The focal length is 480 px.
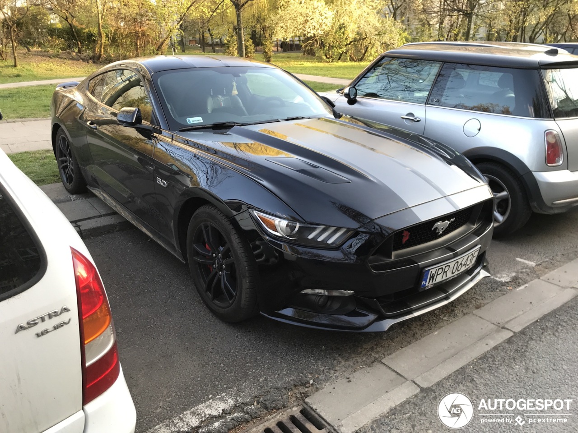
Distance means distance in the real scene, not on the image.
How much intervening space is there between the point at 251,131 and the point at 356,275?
146 cm

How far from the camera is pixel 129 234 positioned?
459 cm

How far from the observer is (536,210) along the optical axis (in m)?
4.21

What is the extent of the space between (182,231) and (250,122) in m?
1.02

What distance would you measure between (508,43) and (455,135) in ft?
4.98

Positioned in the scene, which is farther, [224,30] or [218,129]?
[224,30]

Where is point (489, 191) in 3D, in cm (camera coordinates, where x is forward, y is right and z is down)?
(316, 133, -17)

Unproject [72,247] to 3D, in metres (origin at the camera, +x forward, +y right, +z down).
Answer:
(1.57, -0.71, 0.10)

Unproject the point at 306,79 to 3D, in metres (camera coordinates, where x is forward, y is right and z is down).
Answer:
(17.80, 0.65, -5.14)

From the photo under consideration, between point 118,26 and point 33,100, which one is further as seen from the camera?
point 118,26

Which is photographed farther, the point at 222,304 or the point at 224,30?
the point at 224,30

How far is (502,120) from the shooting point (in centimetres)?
429

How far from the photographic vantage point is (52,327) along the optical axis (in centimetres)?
140

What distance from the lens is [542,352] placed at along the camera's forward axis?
9.33 feet

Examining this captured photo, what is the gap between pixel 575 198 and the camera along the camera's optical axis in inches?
166

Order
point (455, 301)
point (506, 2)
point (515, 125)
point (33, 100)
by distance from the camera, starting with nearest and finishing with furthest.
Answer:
point (455, 301) → point (515, 125) → point (33, 100) → point (506, 2)

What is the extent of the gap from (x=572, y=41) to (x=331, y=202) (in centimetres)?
3573

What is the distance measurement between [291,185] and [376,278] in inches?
27.6

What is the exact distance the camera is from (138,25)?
22.0m

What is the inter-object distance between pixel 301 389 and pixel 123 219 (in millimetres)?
2915

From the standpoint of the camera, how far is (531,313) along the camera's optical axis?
3.27 m

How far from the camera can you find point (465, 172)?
10.5 ft

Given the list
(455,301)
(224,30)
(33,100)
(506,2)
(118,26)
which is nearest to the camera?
(455,301)
